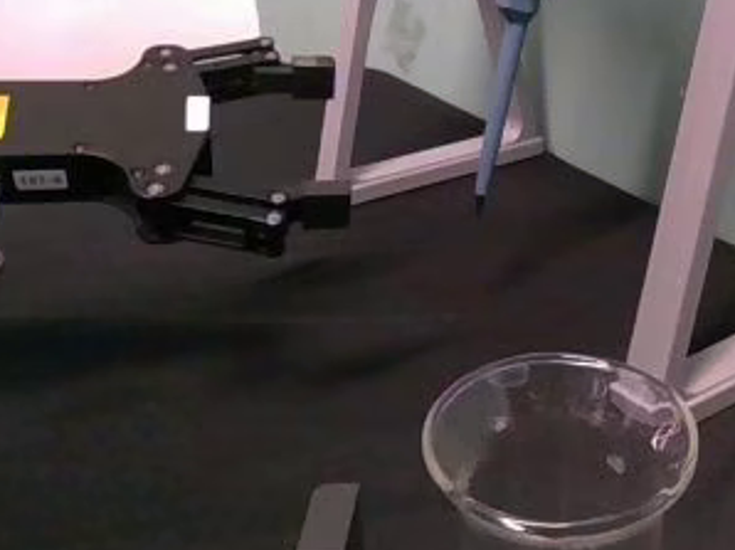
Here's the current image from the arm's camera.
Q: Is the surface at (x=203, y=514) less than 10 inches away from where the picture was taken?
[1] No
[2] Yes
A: [1]
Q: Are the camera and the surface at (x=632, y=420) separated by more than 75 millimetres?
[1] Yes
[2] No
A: [1]
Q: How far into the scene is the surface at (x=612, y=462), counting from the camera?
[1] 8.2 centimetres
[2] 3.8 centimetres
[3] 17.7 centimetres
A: [3]
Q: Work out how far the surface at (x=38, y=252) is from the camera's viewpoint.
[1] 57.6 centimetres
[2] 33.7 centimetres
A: [1]
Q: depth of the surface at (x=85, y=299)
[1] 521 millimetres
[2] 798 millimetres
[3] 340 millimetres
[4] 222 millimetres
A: [1]
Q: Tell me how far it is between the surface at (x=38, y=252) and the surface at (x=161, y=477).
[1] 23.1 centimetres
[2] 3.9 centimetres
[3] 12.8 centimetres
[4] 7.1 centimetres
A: [1]
